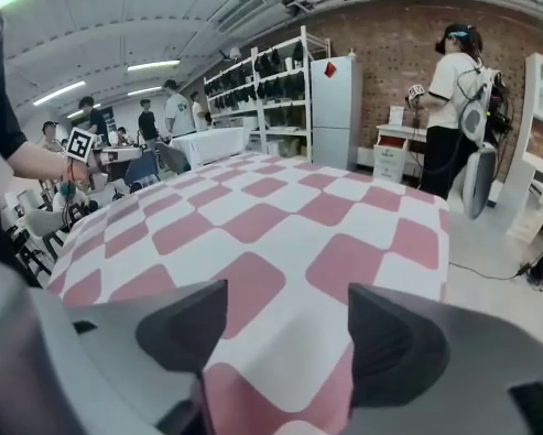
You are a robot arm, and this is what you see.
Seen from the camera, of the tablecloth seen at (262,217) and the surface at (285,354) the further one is the tablecloth seen at (262,217).
